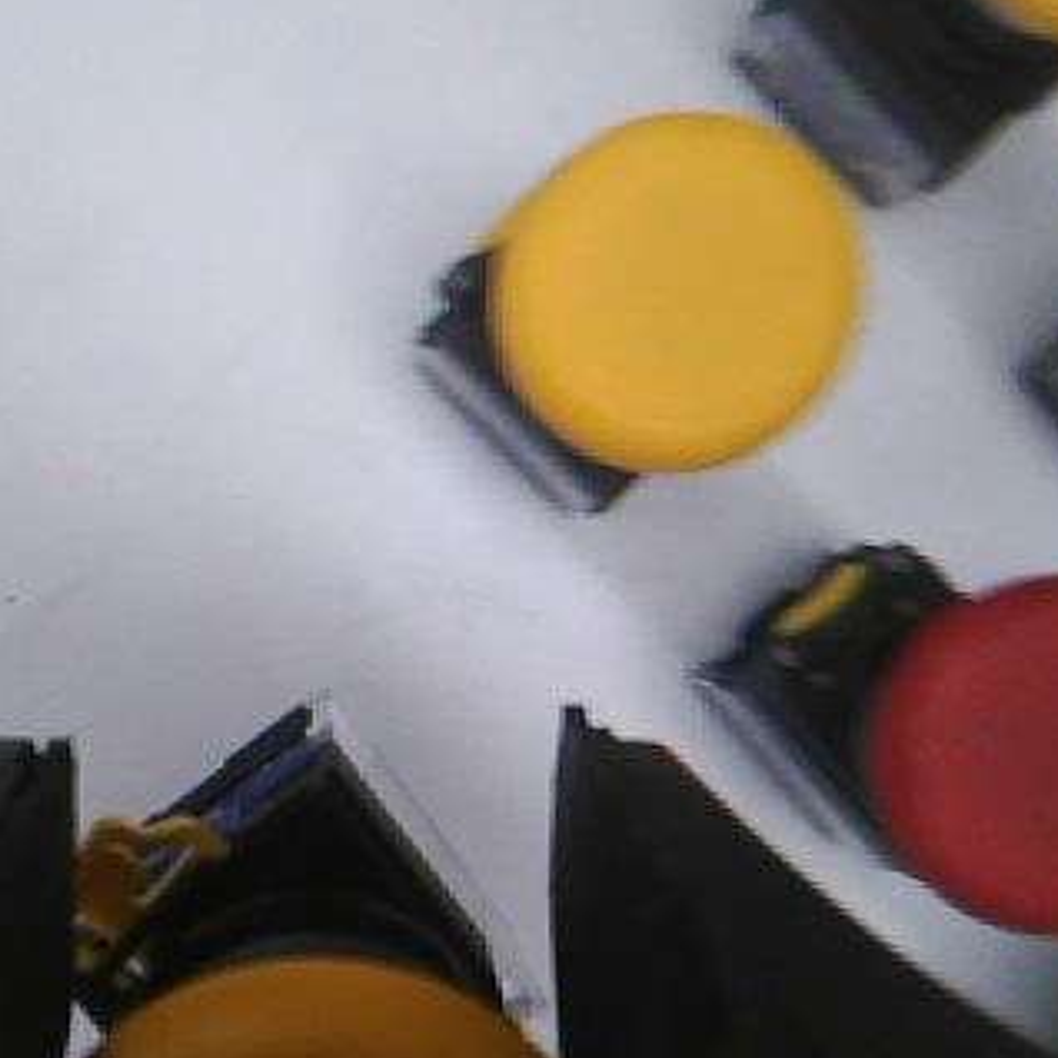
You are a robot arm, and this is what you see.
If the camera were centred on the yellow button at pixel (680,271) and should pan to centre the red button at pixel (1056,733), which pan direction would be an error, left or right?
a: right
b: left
b: left
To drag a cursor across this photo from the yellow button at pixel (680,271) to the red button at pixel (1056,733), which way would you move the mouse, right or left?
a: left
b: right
b: right
